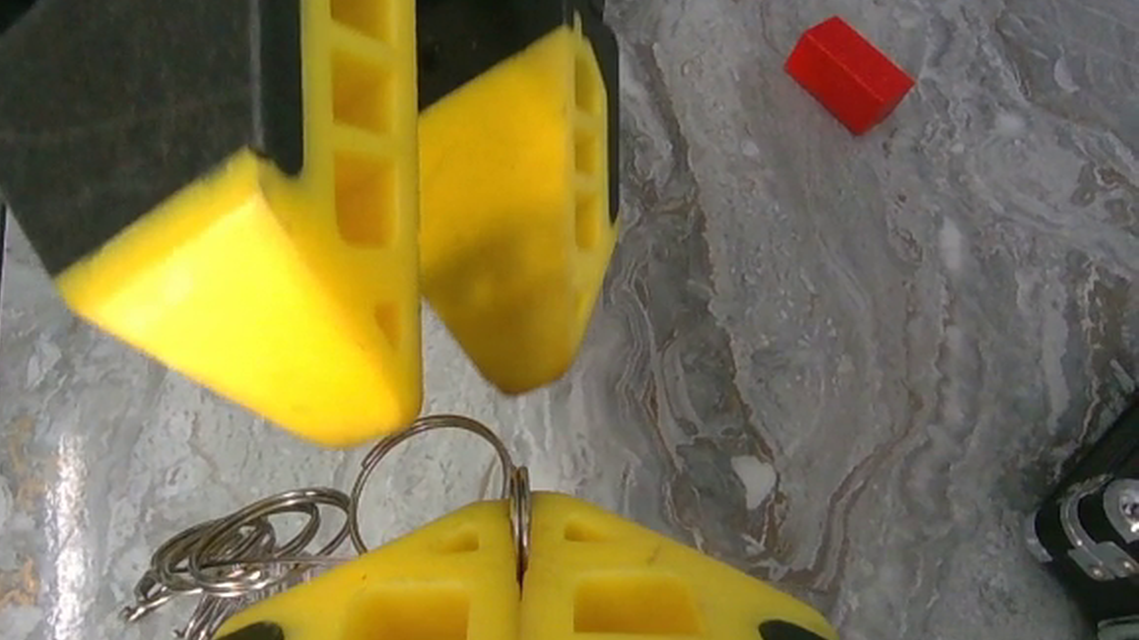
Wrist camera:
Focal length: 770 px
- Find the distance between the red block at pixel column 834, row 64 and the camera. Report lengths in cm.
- About 41.9 centimetres.
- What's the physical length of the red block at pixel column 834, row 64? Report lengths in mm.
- 63 millimetres.
